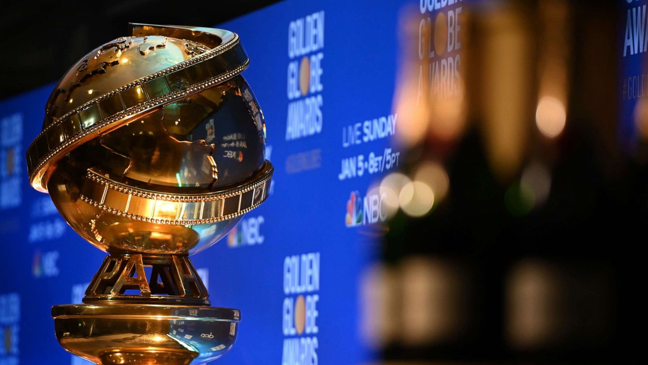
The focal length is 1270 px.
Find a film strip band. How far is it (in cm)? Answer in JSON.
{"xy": [133, 103], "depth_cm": 253.6}
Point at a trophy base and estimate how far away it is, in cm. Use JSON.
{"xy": [145, 332], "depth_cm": 255.6}
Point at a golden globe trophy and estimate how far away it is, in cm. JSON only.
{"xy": [152, 187], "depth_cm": 254.9}
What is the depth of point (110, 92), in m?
2.551
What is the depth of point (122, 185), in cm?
253.7
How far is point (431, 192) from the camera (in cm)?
283.1
